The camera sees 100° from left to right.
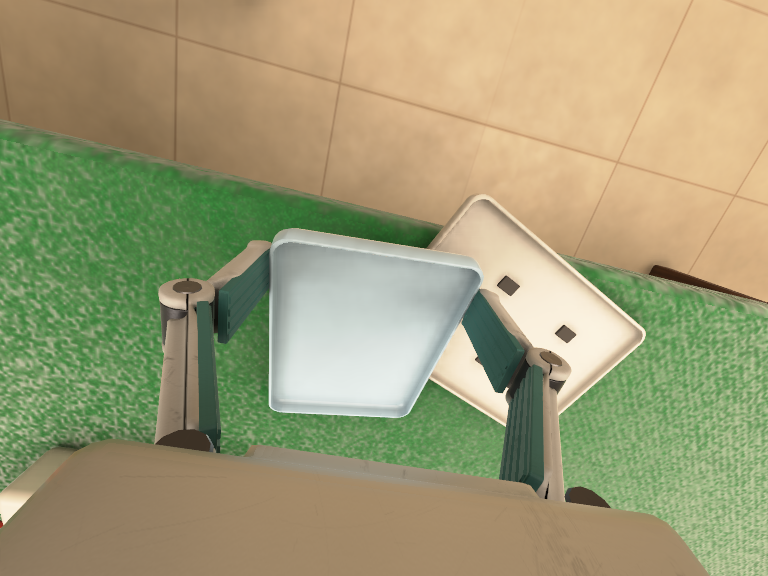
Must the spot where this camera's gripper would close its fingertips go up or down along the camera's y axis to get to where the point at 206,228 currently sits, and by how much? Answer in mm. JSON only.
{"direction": "up", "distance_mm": 44}

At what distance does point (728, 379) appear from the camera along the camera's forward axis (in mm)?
283

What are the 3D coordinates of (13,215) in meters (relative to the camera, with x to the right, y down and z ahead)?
(-0.242, -0.047, 0.211)

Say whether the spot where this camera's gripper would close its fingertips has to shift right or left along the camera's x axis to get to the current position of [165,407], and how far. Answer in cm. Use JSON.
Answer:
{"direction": "left", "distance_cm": 4.8}

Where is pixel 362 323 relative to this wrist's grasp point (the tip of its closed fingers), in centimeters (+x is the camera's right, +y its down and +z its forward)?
(-0.9, 1.9, 3.0)

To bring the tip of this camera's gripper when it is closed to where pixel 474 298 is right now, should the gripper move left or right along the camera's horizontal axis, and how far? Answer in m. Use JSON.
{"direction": "right", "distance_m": 0.055}

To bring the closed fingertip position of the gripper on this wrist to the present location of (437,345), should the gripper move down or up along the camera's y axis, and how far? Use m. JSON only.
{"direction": "down", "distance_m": 0.035}

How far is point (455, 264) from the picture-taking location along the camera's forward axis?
0.538 ft

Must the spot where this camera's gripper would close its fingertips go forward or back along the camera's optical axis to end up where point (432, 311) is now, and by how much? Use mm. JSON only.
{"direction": "forward", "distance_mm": 27}

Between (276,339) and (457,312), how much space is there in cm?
11.4

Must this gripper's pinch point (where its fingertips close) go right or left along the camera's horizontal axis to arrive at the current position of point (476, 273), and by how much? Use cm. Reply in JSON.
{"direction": "right", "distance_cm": 5.6}

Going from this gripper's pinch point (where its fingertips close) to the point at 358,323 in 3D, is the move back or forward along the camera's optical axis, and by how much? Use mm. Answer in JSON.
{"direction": "forward", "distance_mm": 30}

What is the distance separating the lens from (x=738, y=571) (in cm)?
38.9

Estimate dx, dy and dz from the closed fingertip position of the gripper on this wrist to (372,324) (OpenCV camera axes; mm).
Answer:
(-2, 20, 32)

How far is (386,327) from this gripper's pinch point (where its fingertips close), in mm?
41

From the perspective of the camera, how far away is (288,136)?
866 millimetres

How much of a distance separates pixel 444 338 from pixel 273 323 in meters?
0.106

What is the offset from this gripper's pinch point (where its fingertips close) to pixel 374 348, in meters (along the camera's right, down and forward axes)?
(-0.002, 0.038, 0.048)

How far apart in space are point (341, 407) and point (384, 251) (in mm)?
158

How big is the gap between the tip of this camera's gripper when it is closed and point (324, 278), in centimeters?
2.9
